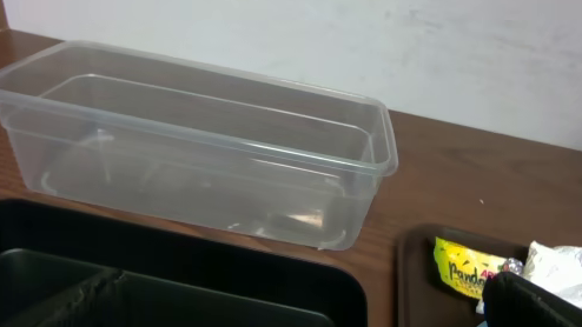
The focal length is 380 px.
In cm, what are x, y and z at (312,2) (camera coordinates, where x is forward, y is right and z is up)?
(54.0, 3.1, 22.9)

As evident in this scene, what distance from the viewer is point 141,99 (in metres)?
0.412

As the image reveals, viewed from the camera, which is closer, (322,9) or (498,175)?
(498,175)

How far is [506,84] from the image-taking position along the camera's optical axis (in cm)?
55.8

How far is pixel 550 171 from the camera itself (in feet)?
1.700

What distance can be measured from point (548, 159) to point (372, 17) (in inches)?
13.19

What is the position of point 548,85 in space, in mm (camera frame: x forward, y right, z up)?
(550, 385, 117)

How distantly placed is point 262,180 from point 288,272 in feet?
0.232

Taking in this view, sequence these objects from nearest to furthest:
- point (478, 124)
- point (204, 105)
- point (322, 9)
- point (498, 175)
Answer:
point (204, 105) → point (498, 175) → point (322, 9) → point (478, 124)

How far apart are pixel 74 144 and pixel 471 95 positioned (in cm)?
53.1

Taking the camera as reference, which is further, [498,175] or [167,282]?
[498,175]

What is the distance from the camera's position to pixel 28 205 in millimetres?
268

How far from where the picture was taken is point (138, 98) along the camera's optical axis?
412mm

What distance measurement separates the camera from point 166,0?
0.570 meters

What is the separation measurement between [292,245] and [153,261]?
0.112 m

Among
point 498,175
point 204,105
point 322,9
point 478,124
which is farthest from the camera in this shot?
point 478,124

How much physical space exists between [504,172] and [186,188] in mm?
414

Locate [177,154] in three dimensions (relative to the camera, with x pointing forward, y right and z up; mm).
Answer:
(289, -85, 7)

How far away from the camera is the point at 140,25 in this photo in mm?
595

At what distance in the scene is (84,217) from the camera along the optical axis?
0.267m

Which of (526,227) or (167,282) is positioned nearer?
(167,282)

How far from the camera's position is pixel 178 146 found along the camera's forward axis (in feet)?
0.932

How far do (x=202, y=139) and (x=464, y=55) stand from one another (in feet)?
1.456
